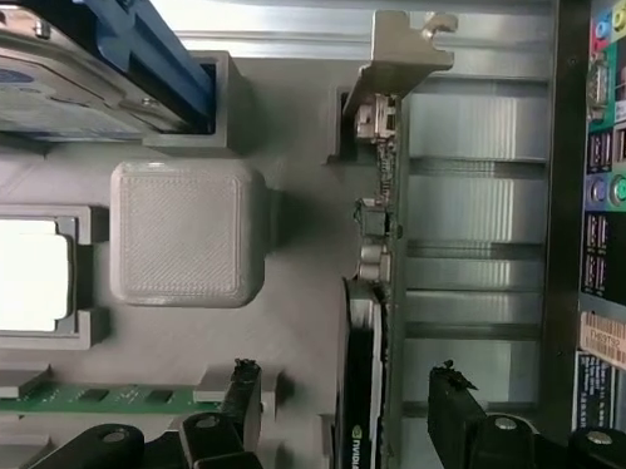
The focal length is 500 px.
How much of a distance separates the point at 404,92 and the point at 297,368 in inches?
5.69

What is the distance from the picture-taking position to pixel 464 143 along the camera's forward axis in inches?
9.35

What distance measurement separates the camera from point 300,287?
9.29 inches

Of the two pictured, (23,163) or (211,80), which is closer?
(211,80)

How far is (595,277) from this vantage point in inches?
8.30

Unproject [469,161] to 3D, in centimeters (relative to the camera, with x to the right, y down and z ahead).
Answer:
(7.6, -3.6, 23.8)

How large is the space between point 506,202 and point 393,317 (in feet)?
0.371

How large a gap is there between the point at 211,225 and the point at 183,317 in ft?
0.508

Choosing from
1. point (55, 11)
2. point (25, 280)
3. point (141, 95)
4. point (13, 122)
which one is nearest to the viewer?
point (55, 11)

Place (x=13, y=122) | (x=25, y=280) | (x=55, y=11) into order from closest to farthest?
(x=55, y=11)
(x=13, y=122)
(x=25, y=280)

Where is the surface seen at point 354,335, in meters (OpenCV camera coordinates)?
(0.014, 0.033, 0.162)

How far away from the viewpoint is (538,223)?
9.36 inches

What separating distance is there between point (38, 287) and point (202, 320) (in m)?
0.073

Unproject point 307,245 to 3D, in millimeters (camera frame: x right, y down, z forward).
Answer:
(-2, 5, 235)

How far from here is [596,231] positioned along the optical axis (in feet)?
0.693

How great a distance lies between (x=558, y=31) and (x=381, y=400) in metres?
0.181

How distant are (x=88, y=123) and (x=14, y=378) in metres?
0.125

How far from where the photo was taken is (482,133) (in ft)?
0.778

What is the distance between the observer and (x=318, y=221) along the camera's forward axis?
234mm

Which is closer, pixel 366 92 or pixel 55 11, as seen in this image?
pixel 55 11

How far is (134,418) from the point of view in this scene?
212mm

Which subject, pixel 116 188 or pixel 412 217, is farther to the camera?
pixel 412 217

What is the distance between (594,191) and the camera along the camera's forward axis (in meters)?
0.214
